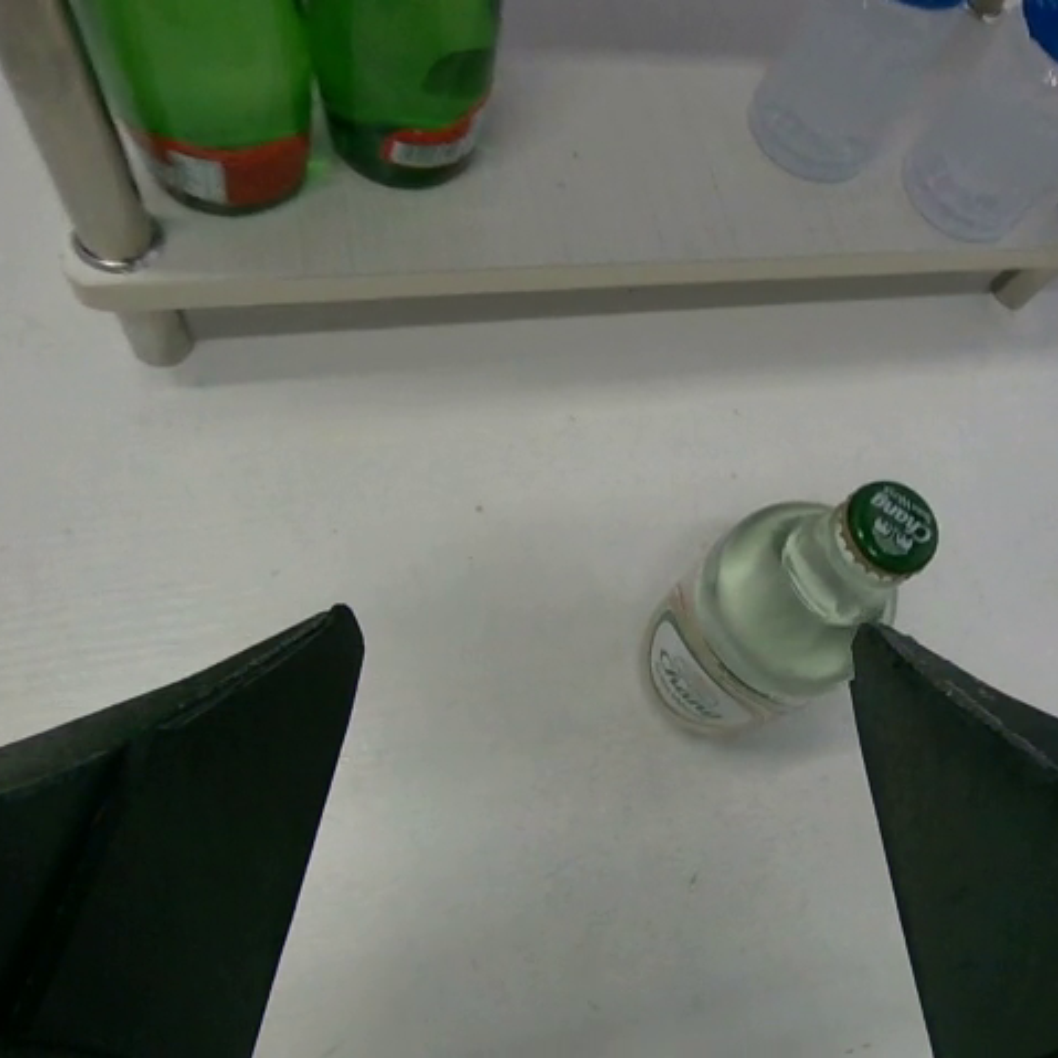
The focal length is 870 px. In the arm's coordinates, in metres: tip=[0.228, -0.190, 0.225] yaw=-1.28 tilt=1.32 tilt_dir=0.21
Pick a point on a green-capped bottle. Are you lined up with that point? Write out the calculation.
Green-capped bottle: pixel (206, 78)
Going straight down, the gripper lands at: (470, 795)
Offset right in the picture ≈ -0.117 m
Offset up in the picture ≈ 0.202 m
Picture right, in the arm's axes = (cos(yaw), sin(yaw)) = (cos(-1.28), sin(-1.28)) = (0.287, -0.958)
Picture up, in the arm's axes = (-sin(yaw), cos(yaw)) = (0.958, 0.287)
Move = offset right * picture right + offset up * picture up = -0.117 * (0.287, -0.958) + 0.202 * (0.958, 0.287) = (0.160, 0.170) m
Target = tip + move = (0.228, -0.190) + (0.160, 0.170) = (0.388, -0.020) m
Length of the move = sqrt(0.160^2 + 0.170^2) = 0.233 m
Lined up (within 0.02 m)? 0.233 >= 0.02, so no
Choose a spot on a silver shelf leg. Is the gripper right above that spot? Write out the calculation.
Silver shelf leg: pixel (34, 38)
Going straight down, the gripper lands at: (470, 795)
Offset right in the picture ≈ -0.150 m
Offset up in the picture ≈ 0.172 m
Picture right, in the arm's axes = (cos(yaw), sin(yaw)) = (cos(-1.28), sin(-1.28)) = (0.287, -0.958)
Picture up, in the arm's axes = (-sin(yaw), cos(yaw)) = (0.958, 0.287)
Move = offset right * picture right + offset up * picture up = -0.150 * (0.287, -0.958) + 0.172 * (0.958, 0.287) = (0.122, 0.193) m
Target = tip + move = (0.228, -0.190) + (0.122, 0.193) = (0.350, 0.003) m
Length of the move = sqrt(0.122^2 + 0.193^2) = 0.228 m
Lined up (within 0.02 m)? 0.228 >= 0.02, so no
